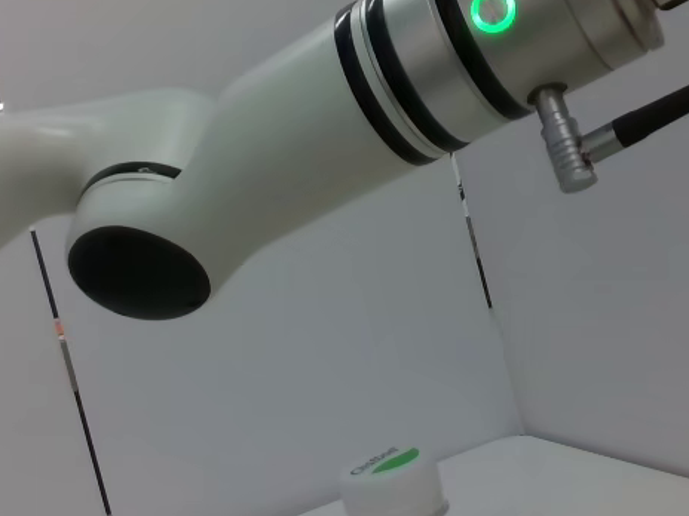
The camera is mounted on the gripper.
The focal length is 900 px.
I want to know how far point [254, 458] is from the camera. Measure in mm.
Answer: 847 millimetres.
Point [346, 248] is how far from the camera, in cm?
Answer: 87.6 centimetres.
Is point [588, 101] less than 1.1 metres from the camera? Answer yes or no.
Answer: Yes.
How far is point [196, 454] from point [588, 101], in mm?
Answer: 462 millimetres.
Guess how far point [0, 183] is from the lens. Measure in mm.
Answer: 369 millimetres.
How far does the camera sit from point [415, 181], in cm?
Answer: 90.0 centimetres.
